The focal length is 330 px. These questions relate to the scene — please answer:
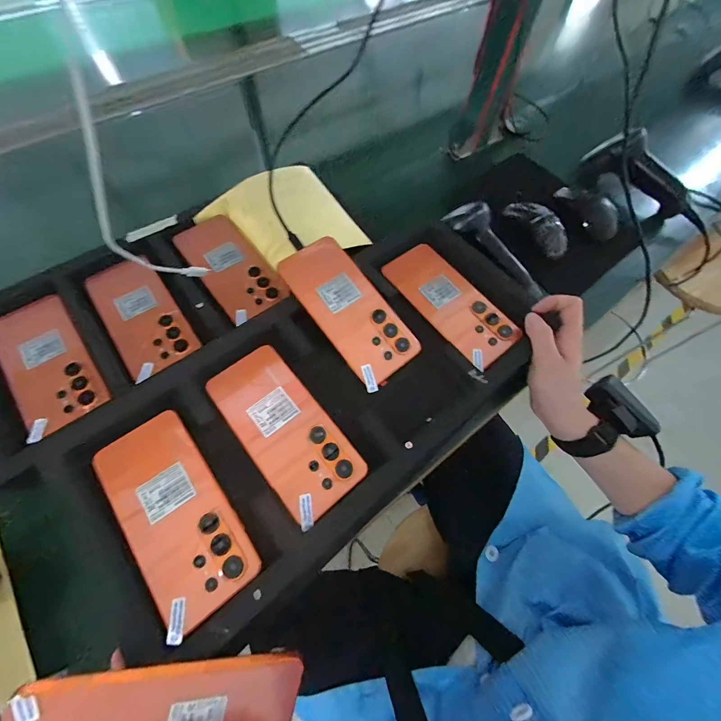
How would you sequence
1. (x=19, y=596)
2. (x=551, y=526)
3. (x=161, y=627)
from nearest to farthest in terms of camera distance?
(x=161, y=627), (x=19, y=596), (x=551, y=526)

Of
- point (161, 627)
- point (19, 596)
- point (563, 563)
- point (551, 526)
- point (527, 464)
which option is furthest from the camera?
point (527, 464)

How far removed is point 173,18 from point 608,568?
1668 mm

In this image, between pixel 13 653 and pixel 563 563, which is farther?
pixel 563 563

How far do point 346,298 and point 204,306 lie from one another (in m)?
0.173

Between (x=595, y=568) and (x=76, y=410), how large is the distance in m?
0.614

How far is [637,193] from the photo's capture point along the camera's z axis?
519 millimetres

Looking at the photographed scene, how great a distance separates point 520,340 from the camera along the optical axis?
358mm

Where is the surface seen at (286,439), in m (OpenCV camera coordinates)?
(-0.070, 0.075, 0.311)

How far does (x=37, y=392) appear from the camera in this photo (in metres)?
0.339

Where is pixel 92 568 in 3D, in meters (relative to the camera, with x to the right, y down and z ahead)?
(-0.223, 0.172, 0.272)

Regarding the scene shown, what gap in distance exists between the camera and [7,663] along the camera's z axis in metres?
0.259

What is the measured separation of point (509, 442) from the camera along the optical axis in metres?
0.518

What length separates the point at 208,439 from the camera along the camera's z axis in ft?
0.999

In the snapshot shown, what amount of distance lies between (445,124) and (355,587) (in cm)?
81.3

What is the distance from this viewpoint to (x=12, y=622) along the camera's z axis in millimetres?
276

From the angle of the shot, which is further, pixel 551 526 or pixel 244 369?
pixel 551 526

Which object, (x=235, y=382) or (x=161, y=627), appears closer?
(x=161, y=627)

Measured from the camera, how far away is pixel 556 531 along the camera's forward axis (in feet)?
1.444

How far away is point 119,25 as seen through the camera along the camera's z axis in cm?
99.0

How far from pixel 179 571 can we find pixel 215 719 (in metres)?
0.097

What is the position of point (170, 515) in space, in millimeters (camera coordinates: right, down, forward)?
(-162, 131, 278)

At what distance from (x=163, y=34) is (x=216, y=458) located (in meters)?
1.399
